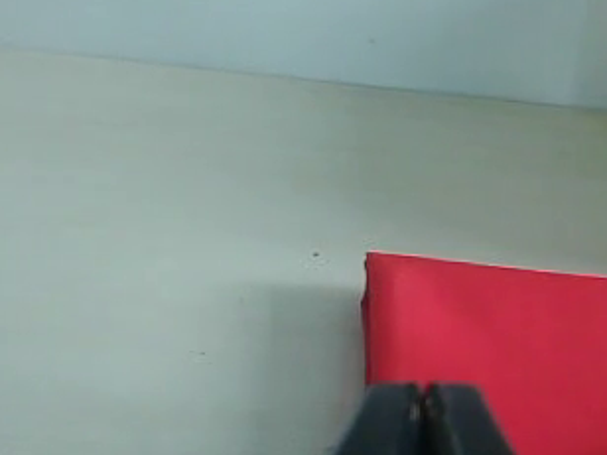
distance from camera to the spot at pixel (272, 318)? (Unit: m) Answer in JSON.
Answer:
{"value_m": 0.456}
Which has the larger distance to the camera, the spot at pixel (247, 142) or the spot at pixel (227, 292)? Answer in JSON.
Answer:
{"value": "spot at pixel (247, 142)"}
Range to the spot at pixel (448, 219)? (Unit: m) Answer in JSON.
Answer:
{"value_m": 0.543}
